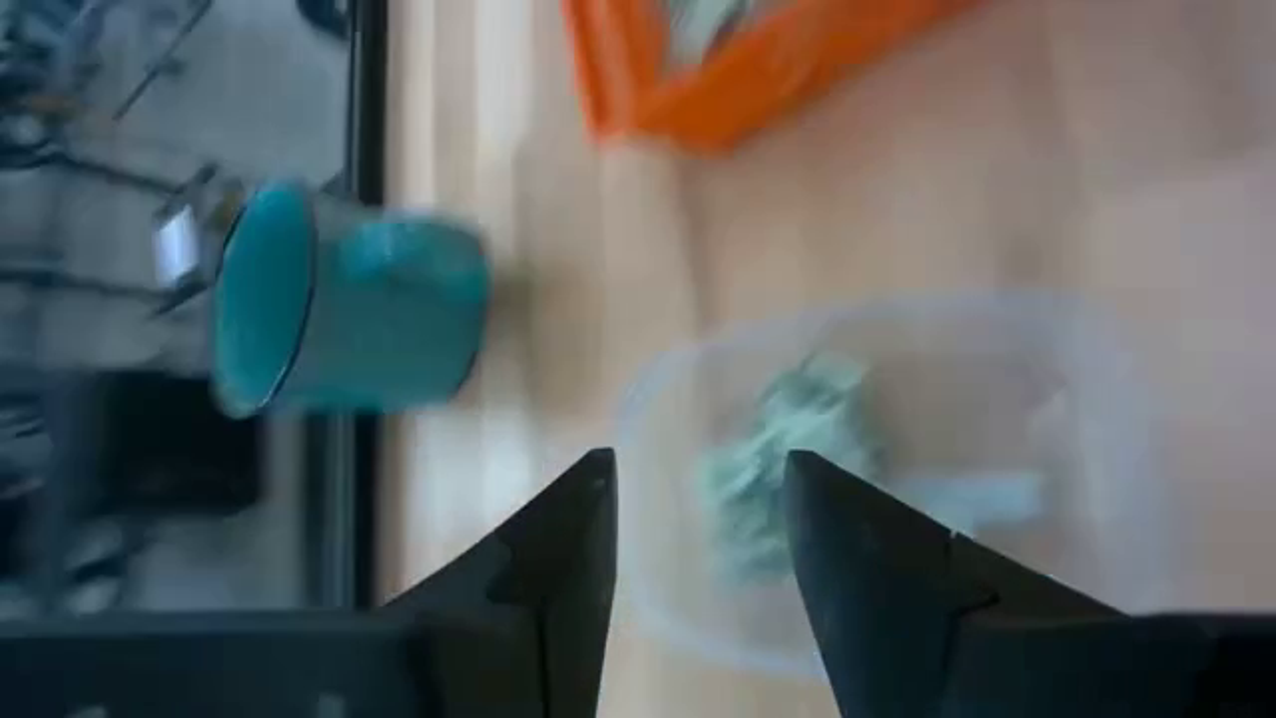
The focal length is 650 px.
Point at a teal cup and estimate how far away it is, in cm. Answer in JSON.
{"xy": [351, 292], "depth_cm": 27.7}
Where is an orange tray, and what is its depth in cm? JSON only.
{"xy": [702, 106], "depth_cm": 22.4}
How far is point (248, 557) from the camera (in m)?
2.337
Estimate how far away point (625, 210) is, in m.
0.290
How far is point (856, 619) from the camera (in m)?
0.078
